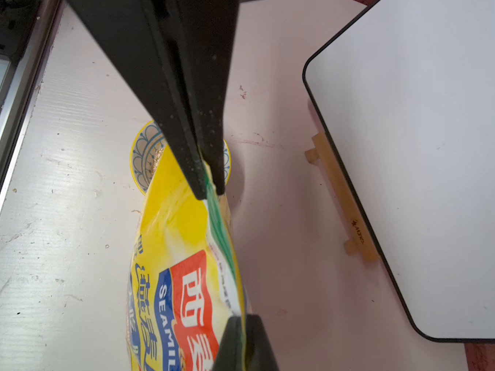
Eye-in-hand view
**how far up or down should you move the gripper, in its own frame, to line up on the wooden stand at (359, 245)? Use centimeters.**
Shift 14.0 centimeters down.

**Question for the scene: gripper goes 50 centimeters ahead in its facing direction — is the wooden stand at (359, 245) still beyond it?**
Nope

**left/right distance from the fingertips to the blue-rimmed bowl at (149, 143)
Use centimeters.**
That's 12.1 centimeters left.

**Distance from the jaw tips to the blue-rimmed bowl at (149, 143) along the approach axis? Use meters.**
0.243 meters forward.

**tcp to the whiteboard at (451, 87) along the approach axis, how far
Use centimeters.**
Looks like 24.1 centimeters.

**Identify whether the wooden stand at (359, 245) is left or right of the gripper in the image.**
The wooden stand at (359, 245)? right.

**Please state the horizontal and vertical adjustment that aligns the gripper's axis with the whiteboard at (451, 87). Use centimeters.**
Go 23.8 centimeters right and 6.0 centimeters up.

